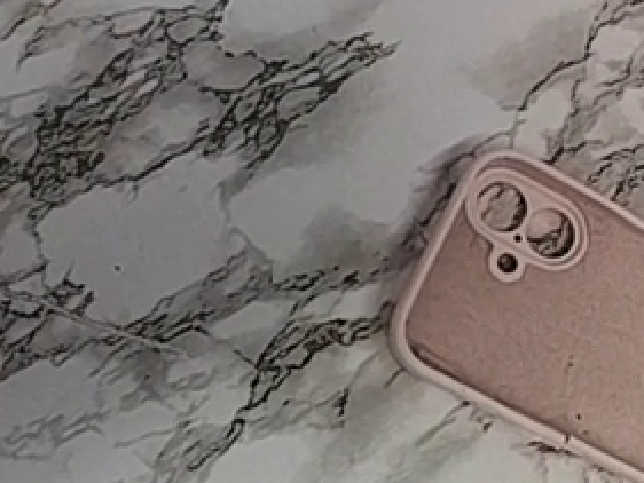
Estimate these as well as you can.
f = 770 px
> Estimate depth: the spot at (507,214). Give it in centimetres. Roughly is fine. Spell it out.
Twenty-four centimetres
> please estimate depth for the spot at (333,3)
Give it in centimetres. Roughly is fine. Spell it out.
Twenty-five centimetres
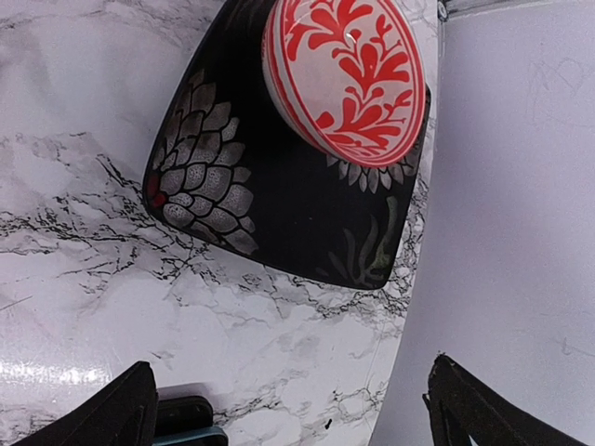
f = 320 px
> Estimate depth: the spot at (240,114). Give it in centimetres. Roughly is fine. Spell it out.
Seventeen centimetres
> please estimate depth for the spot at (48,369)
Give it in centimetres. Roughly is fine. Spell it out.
Thirteen centimetres
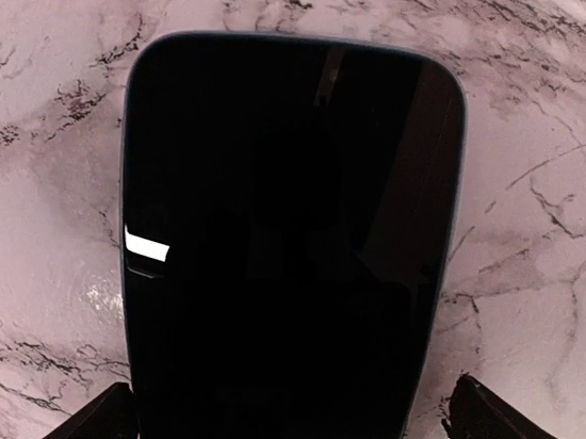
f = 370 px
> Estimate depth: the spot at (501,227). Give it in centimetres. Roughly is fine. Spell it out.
Ten centimetres
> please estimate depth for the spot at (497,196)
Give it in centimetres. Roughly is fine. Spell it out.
Ten centimetres
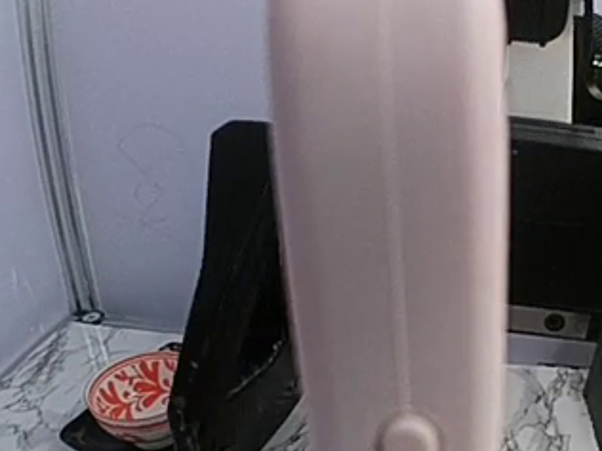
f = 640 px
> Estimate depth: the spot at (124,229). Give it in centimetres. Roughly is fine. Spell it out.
Eighty-seven centimetres
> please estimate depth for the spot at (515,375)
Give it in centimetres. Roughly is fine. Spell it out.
Sixty-four centimetres
